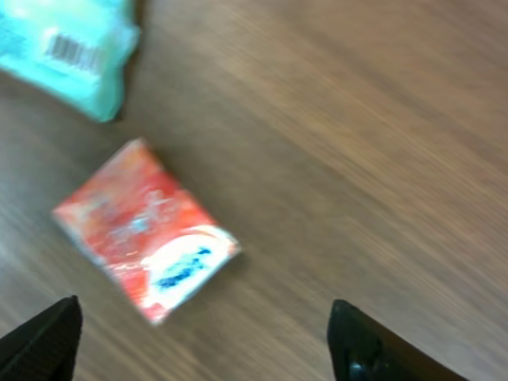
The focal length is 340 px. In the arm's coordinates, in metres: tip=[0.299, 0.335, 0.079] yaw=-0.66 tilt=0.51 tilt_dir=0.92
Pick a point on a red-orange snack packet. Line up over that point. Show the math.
Red-orange snack packet: pixel (138, 222)
Spot straight below the gripper: (205, 277)
Offset right in the image ≈ -0.030 m
Offset up in the image ≈ 0.025 m
Image right, in the arm's axes = (cos(yaw), sin(yaw)) = (cos(-0.66), sin(-0.66)) = (0.790, -0.613)
Image up, in the arm's axes = (-sin(yaw), cos(yaw)) = (0.613, 0.790)
Move = offset right × image right + offset up × image up = -0.030 × (0.790, -0.613) + 0.025 × (0.613, 0.790) = (-0.008, 0.038) m
Goal = tip + move = (0.299, 0.335) + (-0.008, 0.038) = (0.291, 0.373) m
Length of the move = √((-0.008)² + 0.038²) = 0.039 m
Lined up before moving (within 0.02 m)? 0.039 ≥ 0.02, so no
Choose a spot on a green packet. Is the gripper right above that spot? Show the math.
Green packet: pixel (60, 42)
Spot straight below the gripper: (205, 277)
Offset right in the image ≈ -0.069 m
Offset up in the image ≈ 0.111 m
Image right, in the arm's axes = (cos(yaw), sin(yaw)) = (cos(-0.66), sin(-0.66)) = (0.790, -0.613)
Image up, in the arm's axes = (-sin(yaw), cos(yaw)) = (0.613, 0.790)
Move = offset right × image right + offset up × image up = -0.069 × (0.790, -0.613) + 0.111 × (0.613, 0.790) = (0.014, 0.130) m
Goal = tip + move = (0.299, 0.335) + (0.014, 0.130) = (0.313, 0.465) m
Length of the move = √(0.014² + 0.130²) = 0.131 m
Lined up (within 0.02 m)? 0.131 ≥ 0.02, so no
